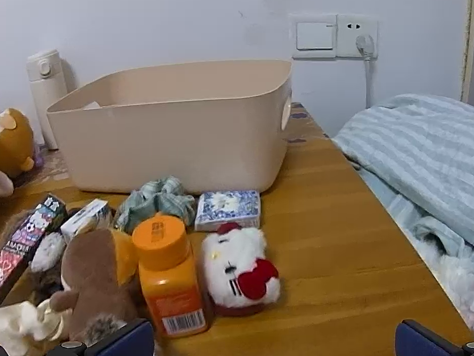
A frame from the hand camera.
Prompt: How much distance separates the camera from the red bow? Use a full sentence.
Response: The red bow lies at roughly 26.5 centimeters from the camera.

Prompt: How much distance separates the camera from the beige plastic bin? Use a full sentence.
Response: The beige plastic bin lies at roughly 37.3 centimeters from the camera.

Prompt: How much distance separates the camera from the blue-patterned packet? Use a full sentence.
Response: The blue-patterned packet lies at roughly 37.6 centimeters from the camera.

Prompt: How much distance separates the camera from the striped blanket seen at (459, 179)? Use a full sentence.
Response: The striped blanket lies at roughly 44.0 centimeters from the camera.

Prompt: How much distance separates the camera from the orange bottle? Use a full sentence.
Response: The orange bottle lies at roughly 24.0 centimeters from the camera.

